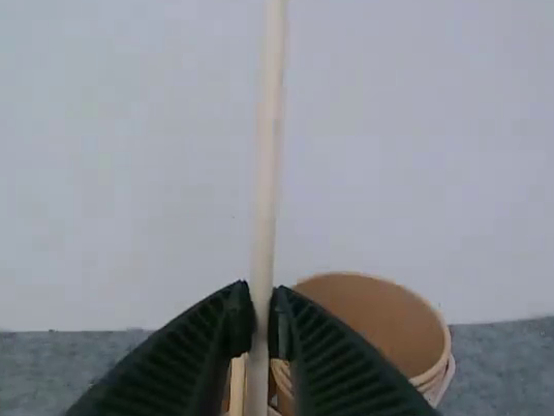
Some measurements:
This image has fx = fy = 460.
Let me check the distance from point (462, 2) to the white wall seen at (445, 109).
83mm
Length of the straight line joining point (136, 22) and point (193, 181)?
130mm
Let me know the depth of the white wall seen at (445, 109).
391mm
